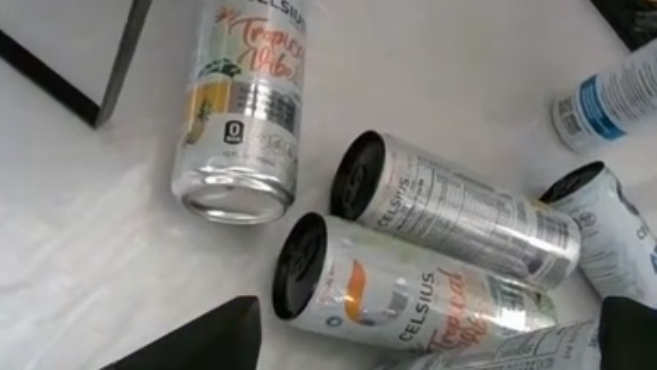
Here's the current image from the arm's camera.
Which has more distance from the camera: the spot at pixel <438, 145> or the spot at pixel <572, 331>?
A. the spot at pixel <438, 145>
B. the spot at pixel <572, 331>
A.

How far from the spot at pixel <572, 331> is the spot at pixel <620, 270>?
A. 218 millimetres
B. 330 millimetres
A.

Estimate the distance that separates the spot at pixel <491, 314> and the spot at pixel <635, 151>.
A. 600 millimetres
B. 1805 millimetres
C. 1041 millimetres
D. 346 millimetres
D.

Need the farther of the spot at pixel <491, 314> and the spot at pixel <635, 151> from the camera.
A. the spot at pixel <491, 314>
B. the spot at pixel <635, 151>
B.

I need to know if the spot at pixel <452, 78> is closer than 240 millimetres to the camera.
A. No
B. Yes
A.

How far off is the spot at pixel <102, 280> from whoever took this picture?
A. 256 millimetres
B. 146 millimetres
A.

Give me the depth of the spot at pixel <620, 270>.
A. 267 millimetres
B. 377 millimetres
B.

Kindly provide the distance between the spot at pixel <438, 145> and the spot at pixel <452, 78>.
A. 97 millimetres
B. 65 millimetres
B.

